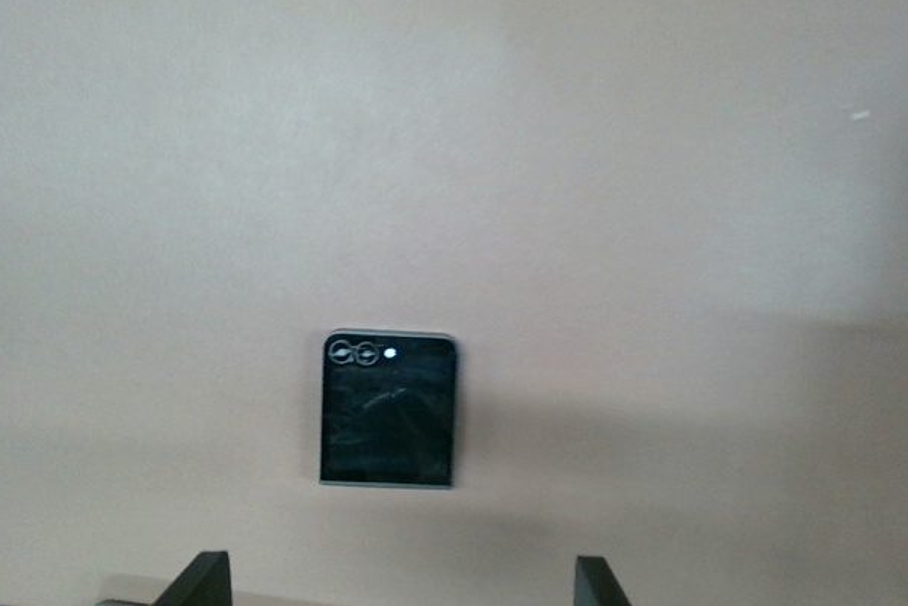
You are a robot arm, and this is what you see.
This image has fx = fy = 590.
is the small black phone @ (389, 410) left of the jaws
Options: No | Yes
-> Yes
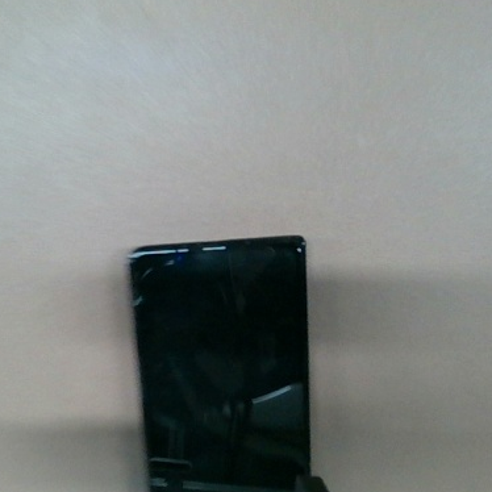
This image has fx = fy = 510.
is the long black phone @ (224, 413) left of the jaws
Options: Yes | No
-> No
